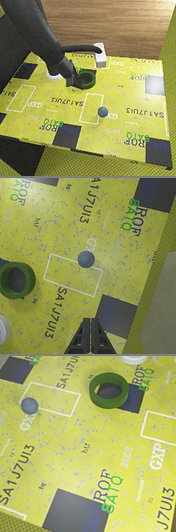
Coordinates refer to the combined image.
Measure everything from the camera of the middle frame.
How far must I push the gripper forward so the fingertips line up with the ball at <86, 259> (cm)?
18.3 centimetres.
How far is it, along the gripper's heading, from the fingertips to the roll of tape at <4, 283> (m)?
0.214 metres.
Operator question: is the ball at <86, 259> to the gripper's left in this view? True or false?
True.
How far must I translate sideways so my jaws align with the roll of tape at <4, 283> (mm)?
Left by 243 millimetres.
